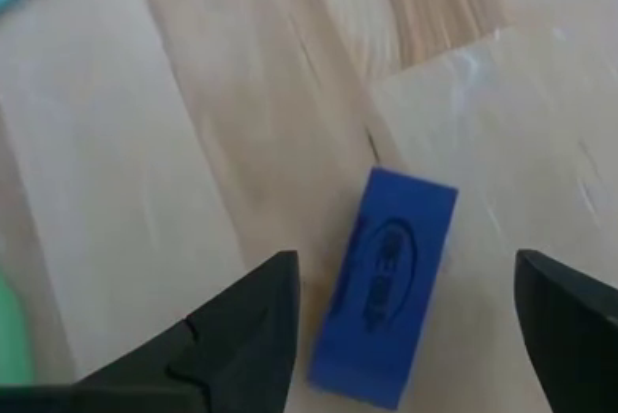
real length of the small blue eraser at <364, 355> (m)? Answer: About 0.048 meters.
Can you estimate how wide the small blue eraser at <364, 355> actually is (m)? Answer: About 0.019 meters.
